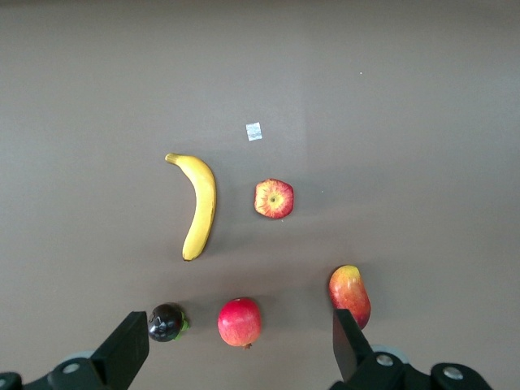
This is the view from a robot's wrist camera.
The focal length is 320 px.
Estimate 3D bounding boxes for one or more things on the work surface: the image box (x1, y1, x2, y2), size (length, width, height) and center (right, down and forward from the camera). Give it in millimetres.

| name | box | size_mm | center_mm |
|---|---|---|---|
| red apple | [218, 297, 262, 349] | [74, 71, 70] | [-34, 213, 550] |
| yellow banana | [165, 154, 216, 261] | [182, 77, 35] | [-110, 16, 552] |

